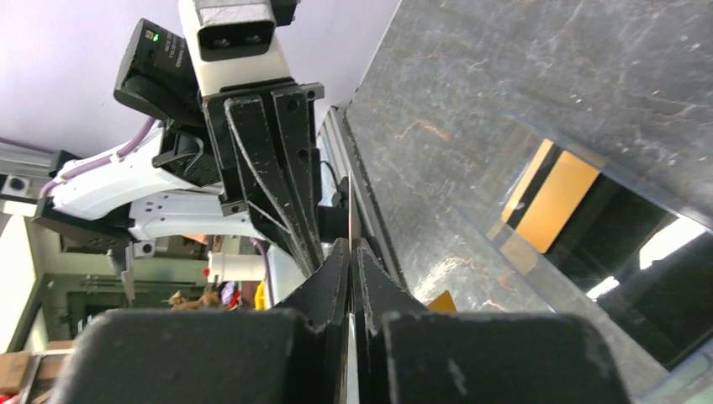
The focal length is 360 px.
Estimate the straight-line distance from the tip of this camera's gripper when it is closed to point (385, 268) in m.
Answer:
0.399

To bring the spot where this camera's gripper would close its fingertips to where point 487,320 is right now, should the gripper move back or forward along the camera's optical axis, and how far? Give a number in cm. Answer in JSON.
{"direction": "back", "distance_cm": 11.6}

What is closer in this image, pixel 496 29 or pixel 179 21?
pixel 496 29

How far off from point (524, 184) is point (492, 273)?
9.5 centimetres

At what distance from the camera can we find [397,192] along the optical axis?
536mm

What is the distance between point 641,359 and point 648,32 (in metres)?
0.234

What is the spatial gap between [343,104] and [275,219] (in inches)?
23.49

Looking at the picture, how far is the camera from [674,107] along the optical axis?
0.246 meters

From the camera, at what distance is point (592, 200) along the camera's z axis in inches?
10.89

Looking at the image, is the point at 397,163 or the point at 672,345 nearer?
the point at 672,345

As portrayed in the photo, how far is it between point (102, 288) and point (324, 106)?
16.354 ft

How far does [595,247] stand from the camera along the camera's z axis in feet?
0.898

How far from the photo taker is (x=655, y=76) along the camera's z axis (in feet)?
0.847

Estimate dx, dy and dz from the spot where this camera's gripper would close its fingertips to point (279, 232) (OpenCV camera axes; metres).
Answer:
(-0.052, 0.004, 0.109)

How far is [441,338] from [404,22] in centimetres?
62.8

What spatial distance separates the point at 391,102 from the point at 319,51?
0.721ft

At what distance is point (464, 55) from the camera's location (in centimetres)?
44.3

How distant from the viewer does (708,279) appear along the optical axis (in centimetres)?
21.9

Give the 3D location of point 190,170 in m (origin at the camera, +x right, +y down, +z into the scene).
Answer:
(-0.158, -0.032, 0.349)

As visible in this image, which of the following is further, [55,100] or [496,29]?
[55,100]

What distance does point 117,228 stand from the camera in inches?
18.67

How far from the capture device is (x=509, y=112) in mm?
370

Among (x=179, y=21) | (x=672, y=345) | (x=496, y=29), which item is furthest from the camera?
(x=179, y=21)

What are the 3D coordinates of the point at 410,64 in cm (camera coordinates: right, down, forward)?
(8.5, -21.0, 54.8)

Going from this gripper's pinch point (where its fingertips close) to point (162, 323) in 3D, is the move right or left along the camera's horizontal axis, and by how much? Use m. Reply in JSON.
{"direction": "left", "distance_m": 0.016}

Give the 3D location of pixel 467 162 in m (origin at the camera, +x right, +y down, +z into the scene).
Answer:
(0.128, -0.046, 0.415)

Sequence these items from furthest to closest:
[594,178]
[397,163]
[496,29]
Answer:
[397,163] → [496,29] → [594,178]
